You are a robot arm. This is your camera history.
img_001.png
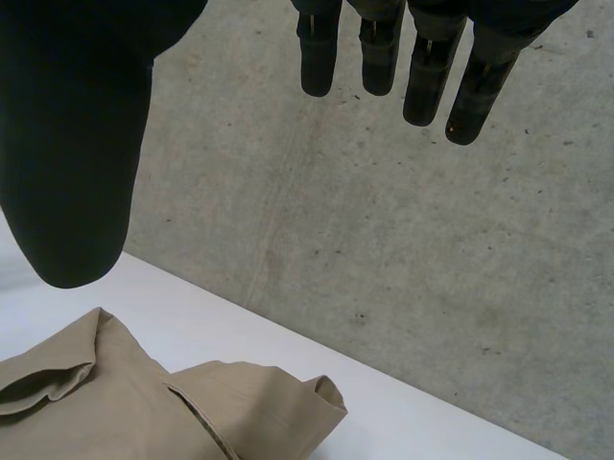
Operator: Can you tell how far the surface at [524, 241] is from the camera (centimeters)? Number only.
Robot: 57.1
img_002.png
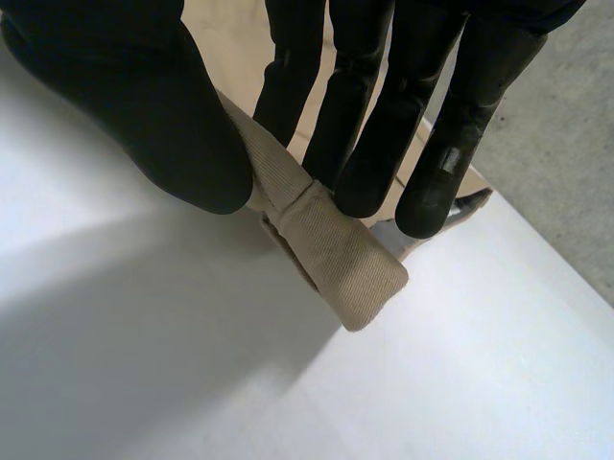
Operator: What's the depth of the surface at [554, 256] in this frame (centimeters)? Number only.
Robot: 55.1
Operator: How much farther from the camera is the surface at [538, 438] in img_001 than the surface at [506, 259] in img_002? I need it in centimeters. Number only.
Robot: 13.7
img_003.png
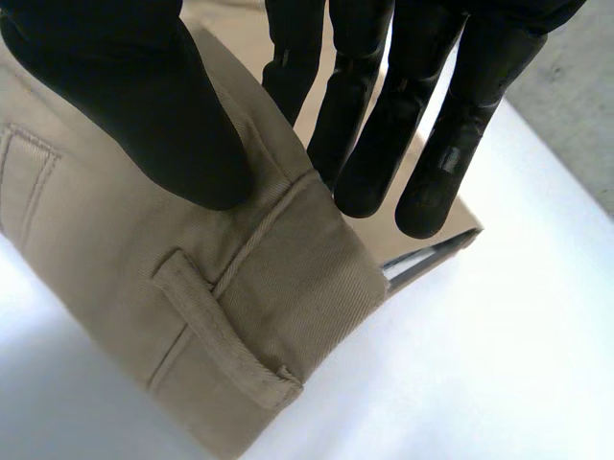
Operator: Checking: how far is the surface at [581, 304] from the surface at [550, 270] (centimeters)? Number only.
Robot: 5.1
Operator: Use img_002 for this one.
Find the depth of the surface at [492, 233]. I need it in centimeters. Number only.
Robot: 47.5
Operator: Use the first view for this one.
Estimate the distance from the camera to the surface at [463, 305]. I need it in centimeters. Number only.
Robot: 60.4
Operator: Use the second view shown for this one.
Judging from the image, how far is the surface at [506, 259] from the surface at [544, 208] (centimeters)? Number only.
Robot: 18.2
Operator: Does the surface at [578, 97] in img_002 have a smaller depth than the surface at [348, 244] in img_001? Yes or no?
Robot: Yes.
